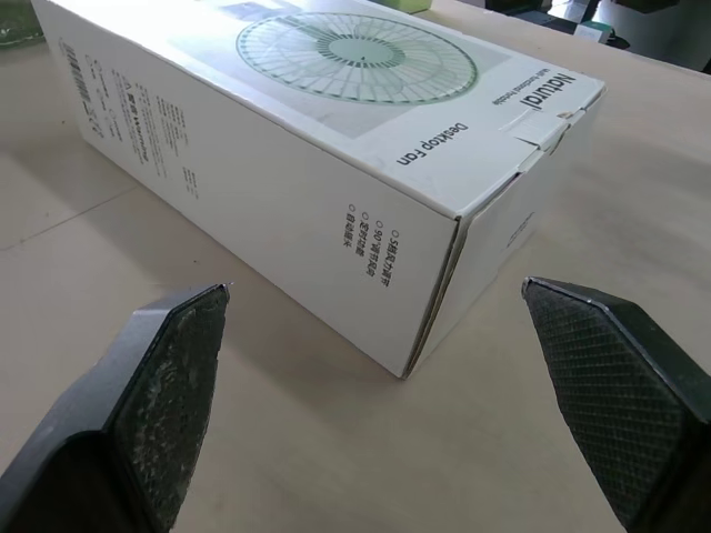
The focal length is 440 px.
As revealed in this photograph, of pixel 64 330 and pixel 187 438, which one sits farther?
pixel 64 330

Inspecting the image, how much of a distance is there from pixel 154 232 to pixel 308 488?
0.470 ft

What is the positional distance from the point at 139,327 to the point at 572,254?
0.768 ft

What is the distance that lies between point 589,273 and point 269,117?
0.185 m

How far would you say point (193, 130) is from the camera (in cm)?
17.8

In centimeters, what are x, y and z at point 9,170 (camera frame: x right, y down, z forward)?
(-18.9, -4.9, 23.2)

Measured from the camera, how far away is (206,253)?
0.679ft

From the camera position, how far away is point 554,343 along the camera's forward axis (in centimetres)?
8.9

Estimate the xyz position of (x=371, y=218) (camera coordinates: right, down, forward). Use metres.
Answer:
(0.004, -0.014, 0.138)

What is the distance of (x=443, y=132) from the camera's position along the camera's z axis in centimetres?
15.2

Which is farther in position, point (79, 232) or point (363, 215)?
point (79, 232)

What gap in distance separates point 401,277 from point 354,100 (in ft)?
0.229

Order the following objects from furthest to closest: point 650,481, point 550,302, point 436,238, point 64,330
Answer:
point 64,330, point 436,238, point 550,302, point 650,481

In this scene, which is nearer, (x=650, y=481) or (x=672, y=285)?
(x=650, y=481)

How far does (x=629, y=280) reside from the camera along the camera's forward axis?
0.234 m

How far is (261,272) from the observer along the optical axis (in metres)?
0.201

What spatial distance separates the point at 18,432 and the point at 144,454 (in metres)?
0.111

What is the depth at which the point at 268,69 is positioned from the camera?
174 mm

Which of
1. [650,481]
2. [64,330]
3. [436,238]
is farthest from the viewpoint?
[64,330]

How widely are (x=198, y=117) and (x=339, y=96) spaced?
0.057 meters

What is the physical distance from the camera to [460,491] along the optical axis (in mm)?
139

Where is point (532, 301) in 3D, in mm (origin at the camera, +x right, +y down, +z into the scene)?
(42, 9, 105)

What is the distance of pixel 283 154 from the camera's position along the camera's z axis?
150 millimetres
